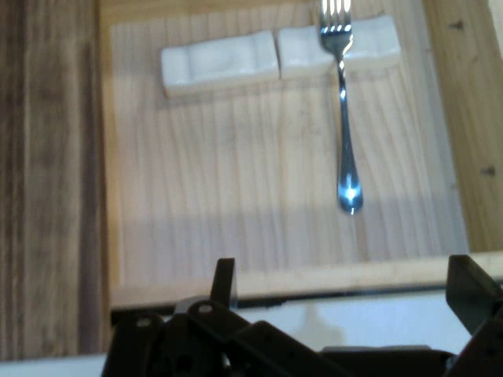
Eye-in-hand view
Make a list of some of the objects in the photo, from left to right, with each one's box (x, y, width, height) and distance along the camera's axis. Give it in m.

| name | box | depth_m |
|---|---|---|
| wooden drawer | [101, 0, 402, 309] | 0.421 |
| white rectangular block | [161, 31, 119, 66] | 0.427 |
| white rectangular block | [278, 16, 123, 63] | 0.420 |
| silver metal fork | [320, 0, 43, 214] | 0.418 |

